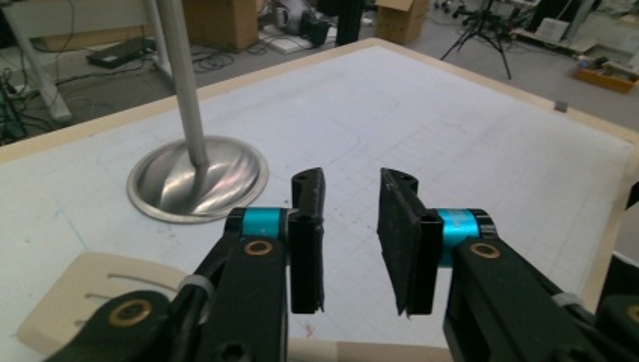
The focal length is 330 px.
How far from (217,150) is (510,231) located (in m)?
0.337

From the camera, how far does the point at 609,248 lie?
33.6 cm

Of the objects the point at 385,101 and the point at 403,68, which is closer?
the point at 385,101

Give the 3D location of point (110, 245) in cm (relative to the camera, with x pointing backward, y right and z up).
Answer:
(-28.7, -18.5, -5.7)

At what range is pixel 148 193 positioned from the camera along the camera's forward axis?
12.92 inches

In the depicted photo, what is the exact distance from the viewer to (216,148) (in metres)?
0.392

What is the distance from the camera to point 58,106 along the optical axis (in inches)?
57.45

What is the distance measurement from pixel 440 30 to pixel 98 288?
370.4 cm

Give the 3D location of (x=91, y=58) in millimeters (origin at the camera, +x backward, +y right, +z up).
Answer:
(-1938, -1366, 734)

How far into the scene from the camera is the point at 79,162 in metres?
0.365

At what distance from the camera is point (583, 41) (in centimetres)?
319.7

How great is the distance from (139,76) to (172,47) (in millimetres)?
1926

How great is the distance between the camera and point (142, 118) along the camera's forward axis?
1.448 ft

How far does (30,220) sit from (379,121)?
421 mm

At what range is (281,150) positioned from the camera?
41.4cm

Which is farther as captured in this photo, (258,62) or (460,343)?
(258,62)

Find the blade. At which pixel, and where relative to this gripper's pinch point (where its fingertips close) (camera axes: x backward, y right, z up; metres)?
(79, 296), offset (-0.096, -0.165, -0.067)

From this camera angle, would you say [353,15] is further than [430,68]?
Yes
